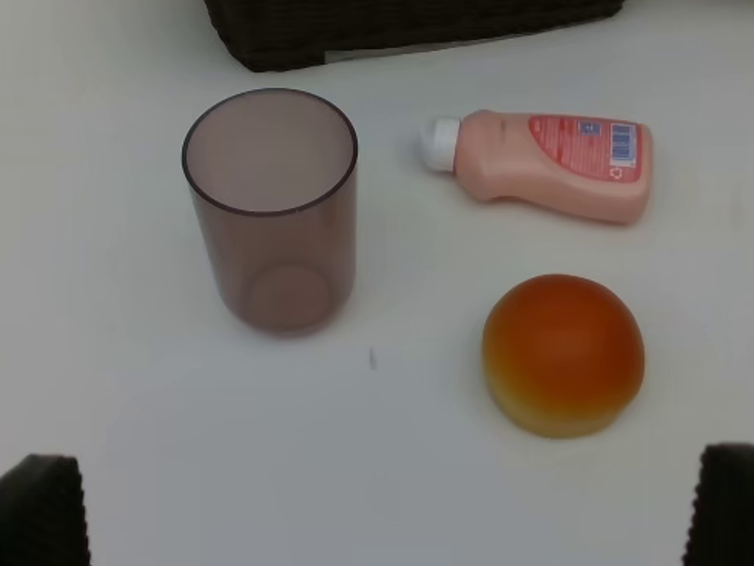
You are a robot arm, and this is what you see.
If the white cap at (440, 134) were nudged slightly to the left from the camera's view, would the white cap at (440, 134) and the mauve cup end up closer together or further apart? closer together
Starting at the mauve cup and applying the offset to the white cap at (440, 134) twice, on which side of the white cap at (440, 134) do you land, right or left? right
